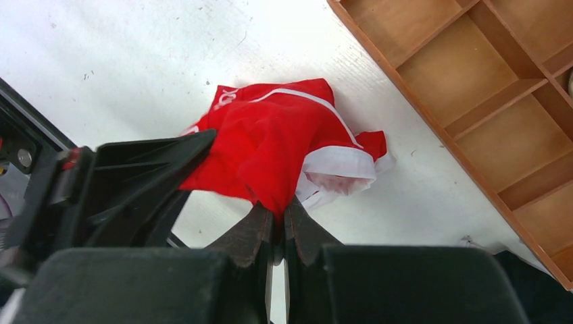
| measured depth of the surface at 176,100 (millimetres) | 387 |
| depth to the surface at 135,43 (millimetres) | 384 |
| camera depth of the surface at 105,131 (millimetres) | 436 |
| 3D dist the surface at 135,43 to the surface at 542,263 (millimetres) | 528 |
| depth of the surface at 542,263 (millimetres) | 284 |
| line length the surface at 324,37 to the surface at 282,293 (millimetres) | 338 |
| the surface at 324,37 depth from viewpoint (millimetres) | 316 |
